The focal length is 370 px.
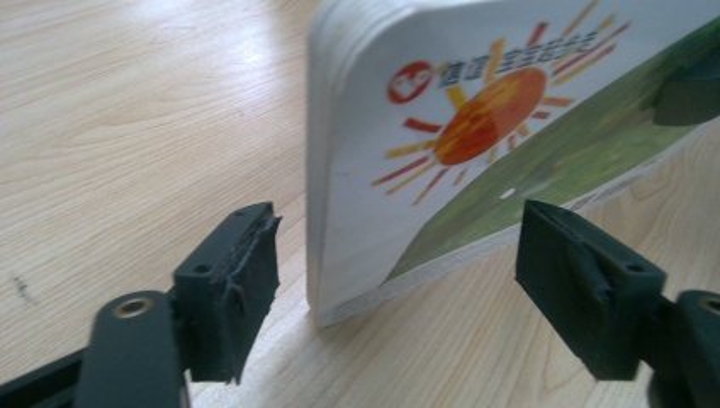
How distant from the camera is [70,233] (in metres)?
0.15

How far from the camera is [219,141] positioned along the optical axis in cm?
19.3

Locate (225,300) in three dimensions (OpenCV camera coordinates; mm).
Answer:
(-25, 18, 67)

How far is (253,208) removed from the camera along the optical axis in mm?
93

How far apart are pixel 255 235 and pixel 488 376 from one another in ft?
0.36

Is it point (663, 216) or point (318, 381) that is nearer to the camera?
point (318, 381)

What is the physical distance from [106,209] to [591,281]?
18.3 centimetres

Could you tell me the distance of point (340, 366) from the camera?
13.7cm

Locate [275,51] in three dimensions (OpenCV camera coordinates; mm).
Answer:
(-56, -100, 242)

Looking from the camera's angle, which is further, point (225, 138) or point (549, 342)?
point (225, 138)

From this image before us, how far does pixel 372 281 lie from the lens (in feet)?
0.43

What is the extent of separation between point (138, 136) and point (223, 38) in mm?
97

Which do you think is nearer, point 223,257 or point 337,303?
point 223,257

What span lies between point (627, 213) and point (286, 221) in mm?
178

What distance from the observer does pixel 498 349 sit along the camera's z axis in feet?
0.48

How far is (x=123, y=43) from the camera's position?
229 mm

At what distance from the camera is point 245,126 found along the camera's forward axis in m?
0.20
